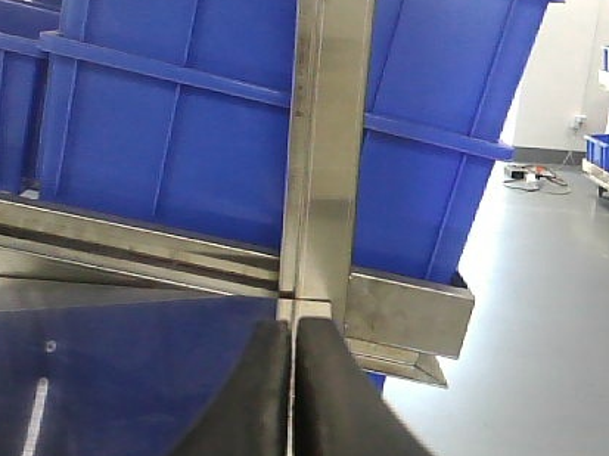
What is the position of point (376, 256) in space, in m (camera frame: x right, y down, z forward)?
(0.076, 0.029, 0.765)

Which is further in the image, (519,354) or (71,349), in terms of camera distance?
(519,354)

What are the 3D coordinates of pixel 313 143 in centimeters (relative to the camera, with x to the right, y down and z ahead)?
(0.8, -7.4, 63.6)

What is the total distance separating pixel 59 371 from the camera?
0.52 metres

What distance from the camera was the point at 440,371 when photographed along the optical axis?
0.79m

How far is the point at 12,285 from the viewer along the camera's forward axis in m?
0.66

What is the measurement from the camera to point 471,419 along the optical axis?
222.6cm

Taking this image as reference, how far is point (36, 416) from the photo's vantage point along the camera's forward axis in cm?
46.1

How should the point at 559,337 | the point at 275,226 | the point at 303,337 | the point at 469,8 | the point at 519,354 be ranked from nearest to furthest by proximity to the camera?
the point at 303,337, the point at 469,8, the point at 275,226, the point at 519,354, the point at 559,337

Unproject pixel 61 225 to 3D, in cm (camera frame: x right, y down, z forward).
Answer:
(-23.6, -0.3, 70.7)

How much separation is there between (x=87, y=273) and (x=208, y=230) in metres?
0.14

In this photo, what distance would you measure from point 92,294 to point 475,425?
176.6cm

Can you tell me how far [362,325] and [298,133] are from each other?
0.719 ft

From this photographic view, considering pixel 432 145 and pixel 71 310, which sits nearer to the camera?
pixel 71 310

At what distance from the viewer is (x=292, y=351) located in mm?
119

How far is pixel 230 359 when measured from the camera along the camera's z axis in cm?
56.3

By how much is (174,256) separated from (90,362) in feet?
0.64

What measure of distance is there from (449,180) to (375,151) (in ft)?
0.27

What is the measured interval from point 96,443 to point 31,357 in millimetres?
125

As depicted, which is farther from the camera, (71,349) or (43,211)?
(43,211)

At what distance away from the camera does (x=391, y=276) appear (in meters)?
0.74

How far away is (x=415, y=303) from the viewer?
73.6cm

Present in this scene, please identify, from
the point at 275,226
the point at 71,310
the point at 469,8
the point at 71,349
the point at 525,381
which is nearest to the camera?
the point at 71,349
